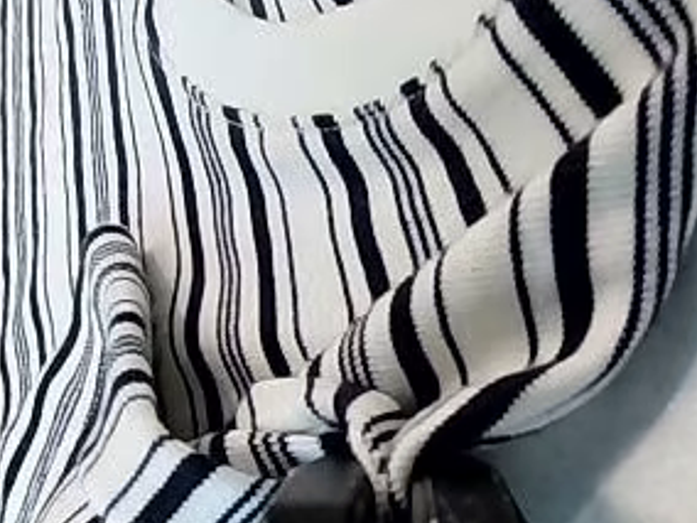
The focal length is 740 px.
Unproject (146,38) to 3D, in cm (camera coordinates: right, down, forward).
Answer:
(-4.6, -4.9, 19.3)

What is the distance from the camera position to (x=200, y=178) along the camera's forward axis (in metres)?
0.16

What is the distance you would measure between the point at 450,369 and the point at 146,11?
140 millimetres

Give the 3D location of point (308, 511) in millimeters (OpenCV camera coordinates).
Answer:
(-4, 25, 71)

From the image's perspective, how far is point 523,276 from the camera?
0.285 ft

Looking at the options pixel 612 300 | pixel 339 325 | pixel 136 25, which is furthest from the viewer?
pixel 136 25

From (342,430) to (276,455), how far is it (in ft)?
0.05

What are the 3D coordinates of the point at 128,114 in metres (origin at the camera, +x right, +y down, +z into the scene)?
(-0.050, -0.032, 0.189)

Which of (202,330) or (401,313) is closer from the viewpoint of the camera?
(401,313)

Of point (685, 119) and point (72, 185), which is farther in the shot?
point (72, 185)

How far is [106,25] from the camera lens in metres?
0.21

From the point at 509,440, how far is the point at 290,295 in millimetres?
52

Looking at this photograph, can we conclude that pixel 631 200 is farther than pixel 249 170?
No

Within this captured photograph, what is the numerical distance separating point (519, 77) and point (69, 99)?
0.507 ft

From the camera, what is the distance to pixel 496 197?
0.10 meters

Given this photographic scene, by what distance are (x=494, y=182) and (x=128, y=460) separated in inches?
2.76

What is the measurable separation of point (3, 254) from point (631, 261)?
191 mm

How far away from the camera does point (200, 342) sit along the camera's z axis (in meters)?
0.14

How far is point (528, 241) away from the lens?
0.09m

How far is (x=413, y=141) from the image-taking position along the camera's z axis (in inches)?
4.64

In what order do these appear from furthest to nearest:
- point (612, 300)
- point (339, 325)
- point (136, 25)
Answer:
1. point (136, 25)
2. point (339, 325)
3. point (612, 300)

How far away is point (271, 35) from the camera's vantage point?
0.509 feet

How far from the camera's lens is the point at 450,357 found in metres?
0.09
